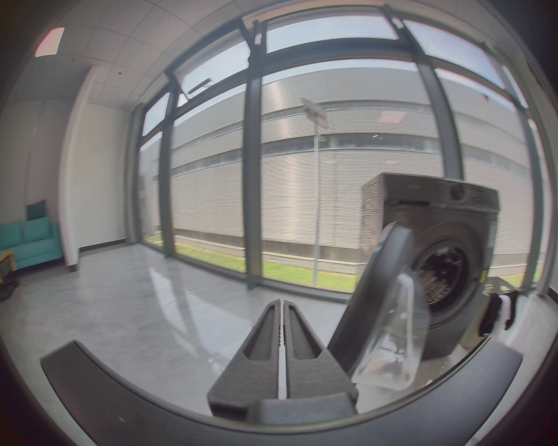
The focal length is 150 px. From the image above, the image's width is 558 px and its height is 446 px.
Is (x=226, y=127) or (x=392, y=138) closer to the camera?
(x=392, y=138)

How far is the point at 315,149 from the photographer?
1034mm

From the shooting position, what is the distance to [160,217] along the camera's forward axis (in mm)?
1722

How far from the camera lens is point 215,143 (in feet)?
4.44

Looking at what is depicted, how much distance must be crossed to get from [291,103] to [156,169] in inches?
80.11

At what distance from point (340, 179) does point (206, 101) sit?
1.71 m

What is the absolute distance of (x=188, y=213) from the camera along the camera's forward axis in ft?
5.22

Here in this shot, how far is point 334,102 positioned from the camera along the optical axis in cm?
91.8

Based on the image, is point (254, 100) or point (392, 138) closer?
point (392, 138)

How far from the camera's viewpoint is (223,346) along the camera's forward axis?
25.11 inches

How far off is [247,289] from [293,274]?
42.3 centimetres

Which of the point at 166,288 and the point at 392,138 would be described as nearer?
the point at 392,138

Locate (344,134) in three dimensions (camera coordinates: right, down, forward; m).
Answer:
(0.474, -0.631, 0.939)

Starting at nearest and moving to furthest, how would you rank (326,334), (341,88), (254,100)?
(326,334) → (341,88) → (254,100)

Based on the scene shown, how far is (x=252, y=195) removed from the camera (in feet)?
3.87

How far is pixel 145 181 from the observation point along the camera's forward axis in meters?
1.98

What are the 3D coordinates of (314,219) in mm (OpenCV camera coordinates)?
(268, -21, 1106)

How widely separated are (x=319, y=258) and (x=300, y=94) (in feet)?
4.38

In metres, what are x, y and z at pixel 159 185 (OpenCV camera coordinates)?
(-1.582, -0.492, 1.673)

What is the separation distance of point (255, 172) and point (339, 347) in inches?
47.57

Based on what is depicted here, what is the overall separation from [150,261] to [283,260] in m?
1.90

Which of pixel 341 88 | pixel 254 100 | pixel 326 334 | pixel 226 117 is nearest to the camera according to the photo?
pixel 326 334

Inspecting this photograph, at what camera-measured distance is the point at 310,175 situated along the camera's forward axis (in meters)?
1.07
